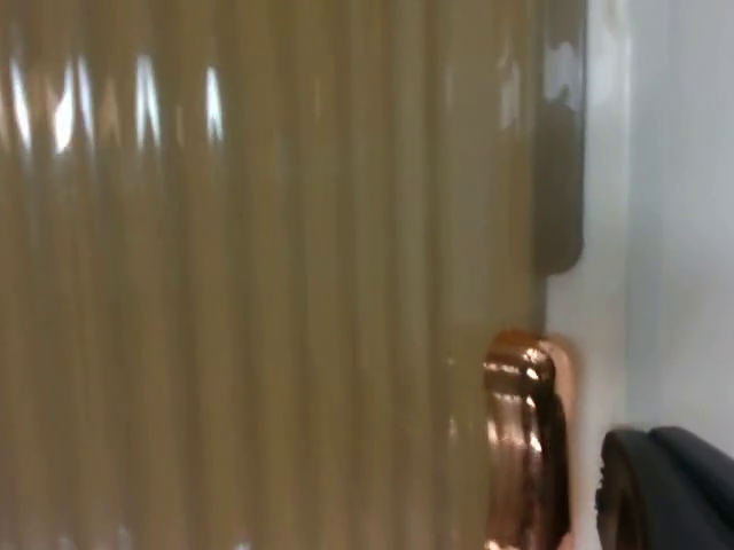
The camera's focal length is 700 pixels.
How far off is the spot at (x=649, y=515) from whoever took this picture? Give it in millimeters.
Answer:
89 mm
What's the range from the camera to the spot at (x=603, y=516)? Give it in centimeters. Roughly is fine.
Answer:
12 cm
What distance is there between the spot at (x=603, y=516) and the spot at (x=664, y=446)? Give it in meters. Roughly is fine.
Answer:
0.02 m
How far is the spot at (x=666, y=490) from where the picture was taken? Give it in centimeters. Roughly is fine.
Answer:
9 cm
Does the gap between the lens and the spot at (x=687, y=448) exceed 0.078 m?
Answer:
yes
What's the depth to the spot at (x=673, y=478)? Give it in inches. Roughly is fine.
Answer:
4 in
